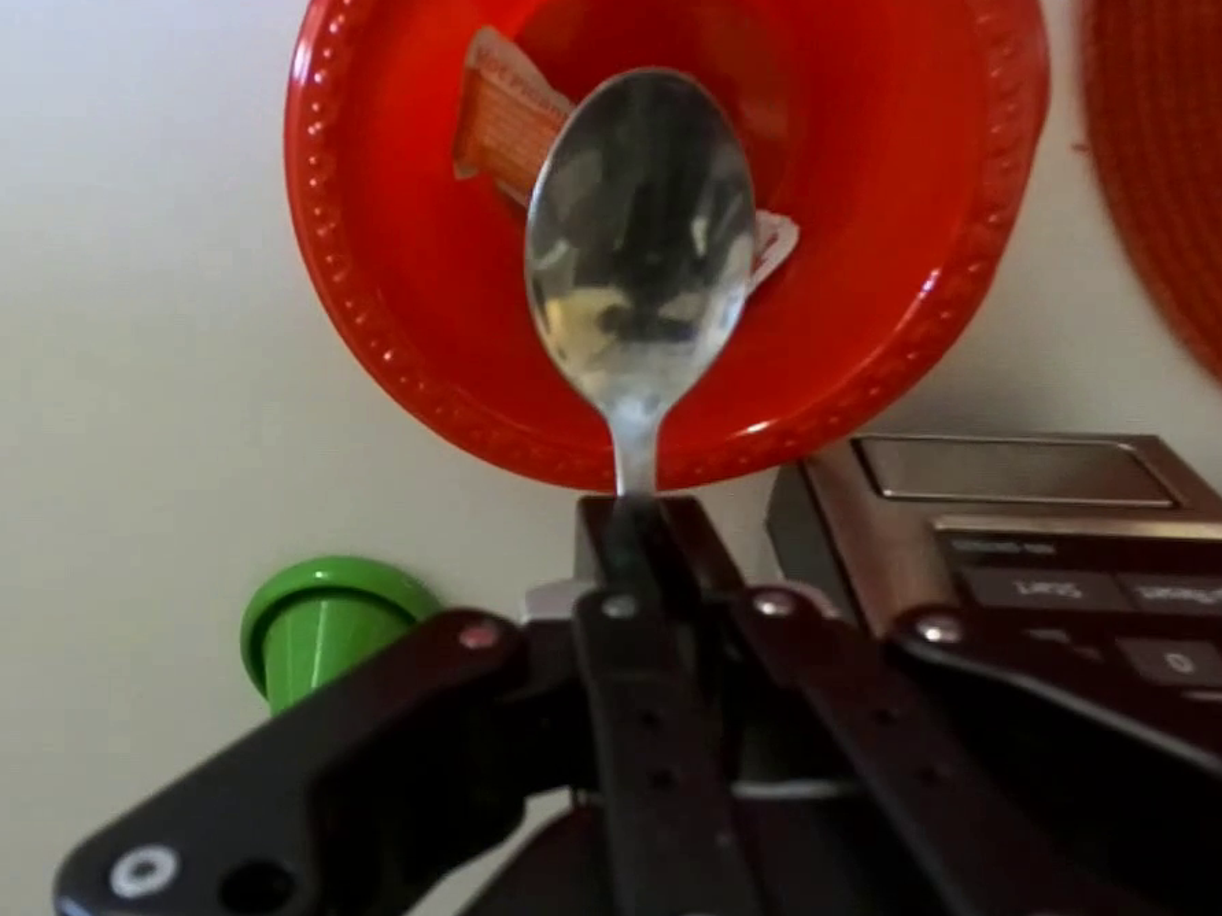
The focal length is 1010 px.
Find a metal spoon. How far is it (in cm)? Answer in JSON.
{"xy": [639, 213], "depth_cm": 16.6}
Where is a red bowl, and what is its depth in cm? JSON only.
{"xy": [859, 41], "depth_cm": 21.3}
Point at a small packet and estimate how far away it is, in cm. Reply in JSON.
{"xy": [517, 110], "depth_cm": 22.8}
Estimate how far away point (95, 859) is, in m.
0.086
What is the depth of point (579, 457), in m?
0.234
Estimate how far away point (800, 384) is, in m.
0.227
